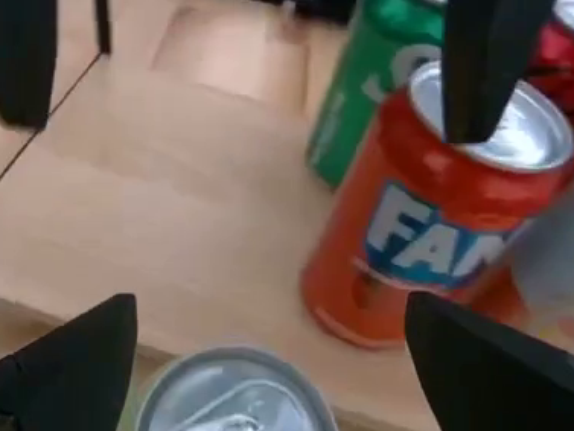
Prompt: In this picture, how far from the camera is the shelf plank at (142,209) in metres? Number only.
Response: 0.253

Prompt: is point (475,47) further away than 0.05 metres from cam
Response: Yes

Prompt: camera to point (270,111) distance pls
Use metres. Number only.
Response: 0.329

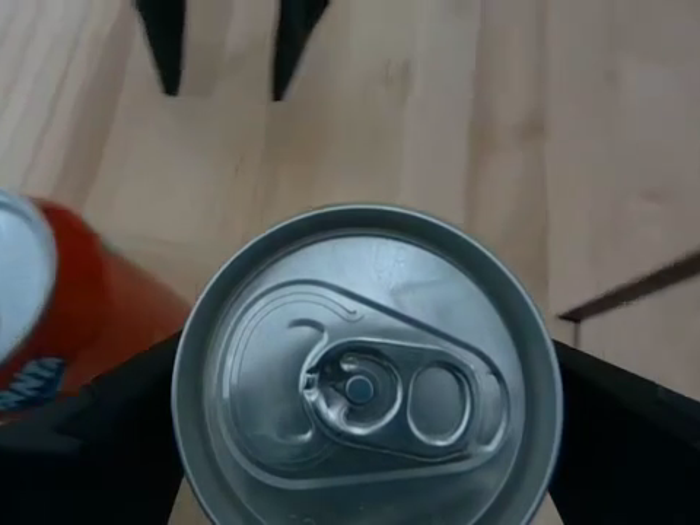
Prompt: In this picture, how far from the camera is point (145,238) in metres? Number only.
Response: 0.295

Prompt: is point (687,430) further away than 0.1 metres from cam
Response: No

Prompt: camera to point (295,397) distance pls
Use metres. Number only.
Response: 0.077

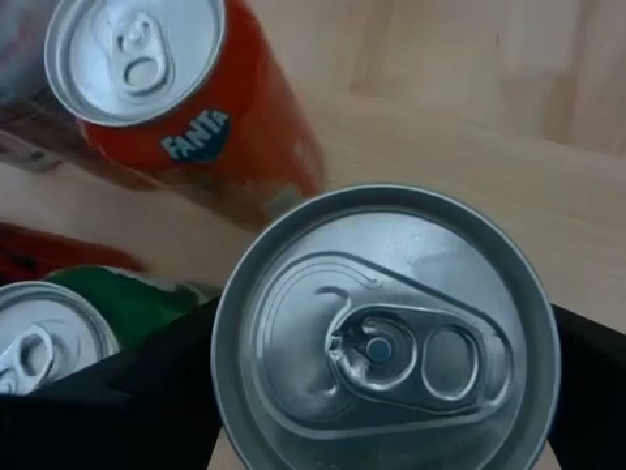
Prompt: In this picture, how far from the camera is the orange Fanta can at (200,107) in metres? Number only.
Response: 0.137

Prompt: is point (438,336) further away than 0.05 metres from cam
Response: Yes

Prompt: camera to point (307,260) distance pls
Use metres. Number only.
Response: 0.080

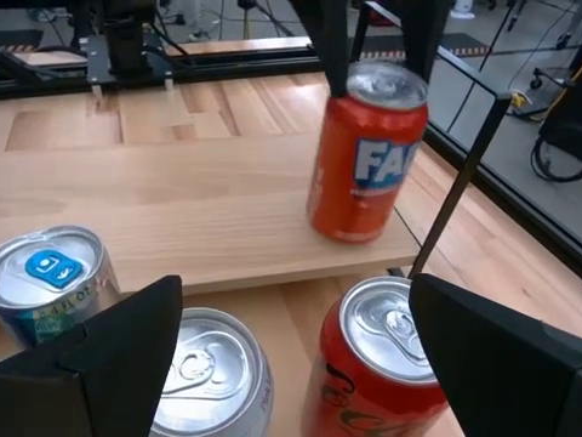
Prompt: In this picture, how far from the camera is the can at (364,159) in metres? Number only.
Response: 0.253

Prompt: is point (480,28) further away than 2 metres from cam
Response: Yes

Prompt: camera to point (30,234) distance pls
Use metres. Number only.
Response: 0.173

